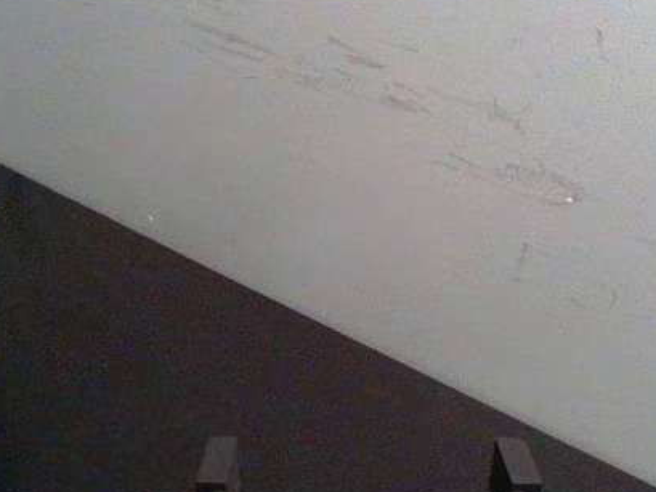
Depth check: is the spot at x=533, y=454 in front of the spot at x=183, y=395 from the camera's point of view?
Answer:
No
What is the Euclidean distance between the spot at x=270, y=441 and the spot at x=417, y=476?
Answer:
8.6cm
At what distance from the camera does the spot at x=462, y=489 appear?
Answer:
35.4cm
Relative to the camera, is the spot at x=432, y=68 nearer than the spot at x=119, y=460?
Answer:
No
